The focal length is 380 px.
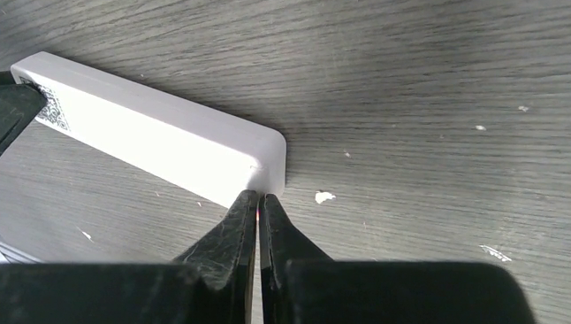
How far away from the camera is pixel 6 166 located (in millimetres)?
349

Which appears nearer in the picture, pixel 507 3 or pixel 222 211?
pixel 507 3

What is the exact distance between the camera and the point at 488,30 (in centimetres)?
9.6

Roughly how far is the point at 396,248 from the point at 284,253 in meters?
0.088

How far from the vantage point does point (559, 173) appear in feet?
0.360

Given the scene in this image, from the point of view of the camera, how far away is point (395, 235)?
0.155m

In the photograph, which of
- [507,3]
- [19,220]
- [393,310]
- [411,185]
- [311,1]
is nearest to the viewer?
[393,310]

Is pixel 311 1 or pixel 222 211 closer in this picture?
pixel 311 1

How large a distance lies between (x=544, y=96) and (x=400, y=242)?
3.03 inches

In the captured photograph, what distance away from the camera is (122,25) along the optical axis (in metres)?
0.157

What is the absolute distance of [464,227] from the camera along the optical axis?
137 millimetres

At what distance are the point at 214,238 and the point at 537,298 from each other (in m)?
0.120

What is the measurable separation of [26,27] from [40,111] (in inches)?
1.77

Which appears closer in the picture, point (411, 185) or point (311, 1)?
point (311, 1)

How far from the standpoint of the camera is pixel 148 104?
0.520 feet

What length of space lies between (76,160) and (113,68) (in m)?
0.116

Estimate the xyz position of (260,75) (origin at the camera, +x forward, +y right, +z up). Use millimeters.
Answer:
(138, -9, 31)

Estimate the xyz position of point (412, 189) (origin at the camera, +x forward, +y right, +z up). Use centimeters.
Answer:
(13.7, 4.4, -1.0)

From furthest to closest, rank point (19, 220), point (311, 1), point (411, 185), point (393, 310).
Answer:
point (19, 220)
point (411, 185)
point (311, 1)
point (393, 310)

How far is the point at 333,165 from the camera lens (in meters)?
0.148

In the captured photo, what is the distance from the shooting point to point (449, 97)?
111 mm

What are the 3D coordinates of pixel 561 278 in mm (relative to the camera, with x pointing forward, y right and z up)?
(130, 91, -38)

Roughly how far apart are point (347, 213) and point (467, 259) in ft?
0.156
